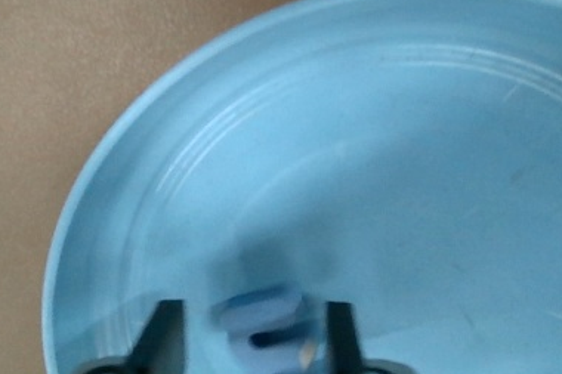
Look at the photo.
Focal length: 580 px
- Gripper-frame vertical error to the small blue letter near (266, 339)?
- Moving 0.3 cm up aligns it.
- How much lateral travel brings the tool tip in line with the small blue letter near (266, 339)?
- That's 0.4 cm right.
